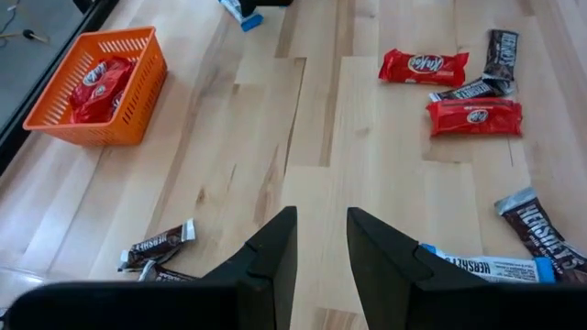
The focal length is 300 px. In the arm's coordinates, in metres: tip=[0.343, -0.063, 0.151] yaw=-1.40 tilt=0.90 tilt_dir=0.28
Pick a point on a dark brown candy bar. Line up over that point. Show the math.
Dark brown candy bar: at (518, 207)
Where the gripper would land: (334, 290)
Offset right in the picture ≈ 0.153 m
Offset up in the picture ≈ 0.056 m
Picture right, in the arm's axes = (cos(yaw), sin(yaw)) = (cos(-1.40), sin(-1.40)) = (0.170, -0.985)
Picture up, in the arm's axes = (-sin(yaw), cos(yaw)) = (0.985, 0.170)
Move = offset right · picture right + offset up · picture up = 0.153 · (0.170, -0.985) + 0.056 · (0.985, 0.170) = (0.081, -0.141) m
Target = tip + move = (0.343, -0.063) + (0.081, -0.141) = (0.424, -0.204) m
Length of the move = √(0.081² + (-0.141)²) = 0.163 m
Lined up before the move (within 0.02 m)? 0.163 ≥ 0.02, so no
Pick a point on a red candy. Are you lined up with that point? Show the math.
Red candy: at (416, 69)
Where the gripper would land: (334, 290)
Offset right in the picture ≈ 0.102 m
Offset up in the picture ≈ 0.215 m
Picture right, in the arm's axes = (cos(yaw), sin(yaw)) = (cos(-1.40), sin(-1.40)) = (0.170, -0.985)
Picture up, in the arm's axes = (-sin(yaw), cos(yaw)) = (0.985, 0.170)
Move = offset right · picture right + offset up · picture up = 0.102 · (0.170, -0.985) + 0.215 · (0.985, 0.170) = (0.229, -0.064) m
Target = tip + move = (0.343, -0.063) + (0.229, -0.064) = (0.572, -0.127) m
Length of the move = √(0.229² + (-0.064)²) = 0.238 m
Lined up (within 0.02 m)? 0.238 ≥ 0.02, so no
